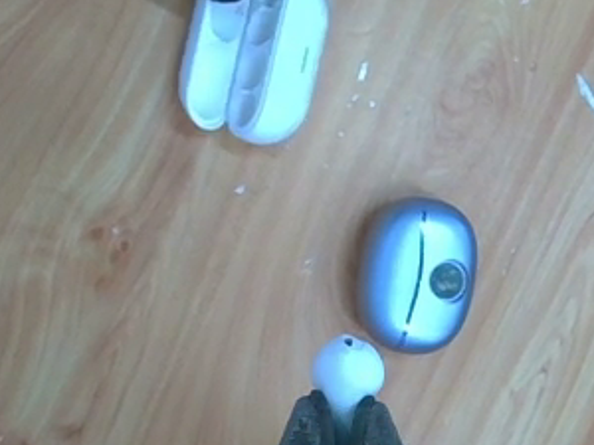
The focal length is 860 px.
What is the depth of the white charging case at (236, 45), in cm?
31.5
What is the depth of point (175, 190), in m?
0.34
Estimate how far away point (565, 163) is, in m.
0.38
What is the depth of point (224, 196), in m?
0.34
